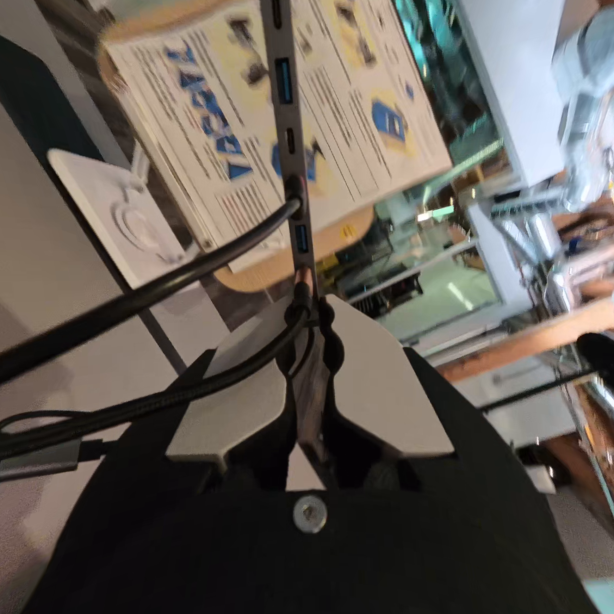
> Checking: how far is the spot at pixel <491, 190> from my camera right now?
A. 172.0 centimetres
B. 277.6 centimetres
B
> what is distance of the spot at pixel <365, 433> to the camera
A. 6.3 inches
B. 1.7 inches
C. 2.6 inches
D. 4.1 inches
C
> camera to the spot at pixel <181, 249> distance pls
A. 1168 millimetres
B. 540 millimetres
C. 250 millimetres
B
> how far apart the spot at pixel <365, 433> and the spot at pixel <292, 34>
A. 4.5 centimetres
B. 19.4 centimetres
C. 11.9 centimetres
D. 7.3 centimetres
C
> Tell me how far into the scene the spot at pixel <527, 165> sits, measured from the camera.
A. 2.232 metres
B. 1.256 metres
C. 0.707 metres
A
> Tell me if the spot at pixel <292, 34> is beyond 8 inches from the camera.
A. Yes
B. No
B
